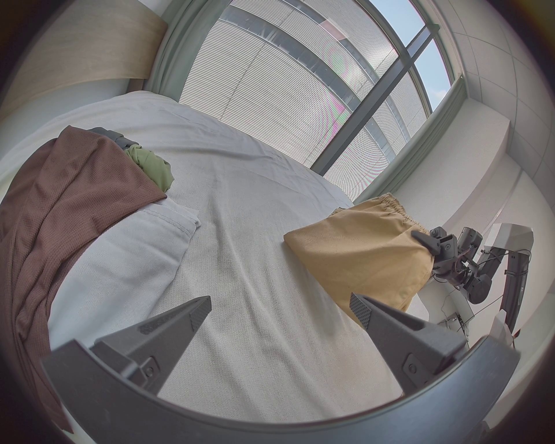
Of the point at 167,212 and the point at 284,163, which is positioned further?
the point at 284,163

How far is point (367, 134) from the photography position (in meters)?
1.214

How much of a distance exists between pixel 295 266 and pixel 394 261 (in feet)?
0.616

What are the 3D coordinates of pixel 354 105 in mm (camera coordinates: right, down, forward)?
(720, -1096, 1078)

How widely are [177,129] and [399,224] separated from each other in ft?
2.285

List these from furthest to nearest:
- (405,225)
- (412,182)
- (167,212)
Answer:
1. (412,182)
2. (405,225)
3. (167,212)

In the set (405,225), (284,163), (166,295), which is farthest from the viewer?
(284,163)

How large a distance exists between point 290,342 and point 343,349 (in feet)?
0.409

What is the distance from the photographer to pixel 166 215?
0.590 ft

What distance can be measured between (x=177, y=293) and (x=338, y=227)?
29.3cm

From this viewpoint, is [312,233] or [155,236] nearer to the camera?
[155,236]

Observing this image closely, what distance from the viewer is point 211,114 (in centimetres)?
89.2

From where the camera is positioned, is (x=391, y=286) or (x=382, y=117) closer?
(x=391, y=286)

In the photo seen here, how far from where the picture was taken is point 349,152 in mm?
1333

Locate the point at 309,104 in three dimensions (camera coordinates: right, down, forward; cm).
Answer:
(26.3, -96.2, 101.7)

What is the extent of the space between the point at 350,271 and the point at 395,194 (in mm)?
2036

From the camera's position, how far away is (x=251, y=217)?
0.336 meters

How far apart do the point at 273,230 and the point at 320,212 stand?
0.339 metres

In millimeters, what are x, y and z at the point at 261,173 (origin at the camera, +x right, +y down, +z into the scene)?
(-60, -186, 546)

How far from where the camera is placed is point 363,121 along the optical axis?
3.561 feet

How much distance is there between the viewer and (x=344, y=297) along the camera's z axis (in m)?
0.220

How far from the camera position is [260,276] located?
0.809 feet

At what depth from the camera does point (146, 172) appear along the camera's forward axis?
187 mm
